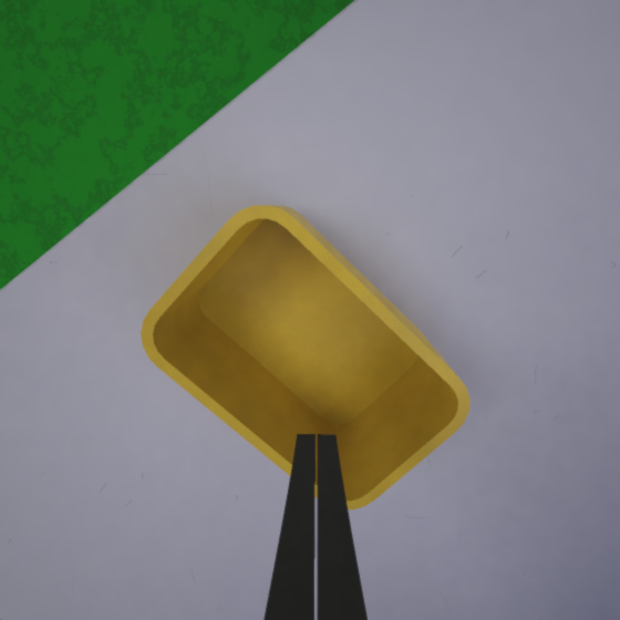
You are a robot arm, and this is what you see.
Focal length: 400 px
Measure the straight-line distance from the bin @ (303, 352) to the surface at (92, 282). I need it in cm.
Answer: approximately 16.6 cm
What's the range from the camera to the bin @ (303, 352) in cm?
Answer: approximately 30.6 cm
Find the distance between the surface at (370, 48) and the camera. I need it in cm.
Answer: approximately 25.6 cm
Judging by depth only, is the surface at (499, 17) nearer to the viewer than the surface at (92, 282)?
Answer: yes
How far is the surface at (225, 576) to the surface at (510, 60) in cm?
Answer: approximately 46.5 cm
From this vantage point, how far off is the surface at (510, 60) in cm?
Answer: approximately 25.7 cm
